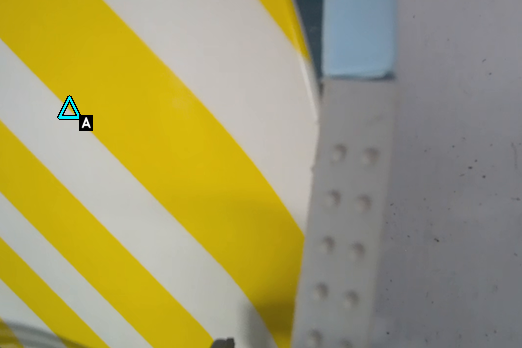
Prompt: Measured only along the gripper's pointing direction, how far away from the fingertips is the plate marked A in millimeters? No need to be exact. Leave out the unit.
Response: 34

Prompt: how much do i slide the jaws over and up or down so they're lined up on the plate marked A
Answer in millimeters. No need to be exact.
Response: 56 to the left, 54 up

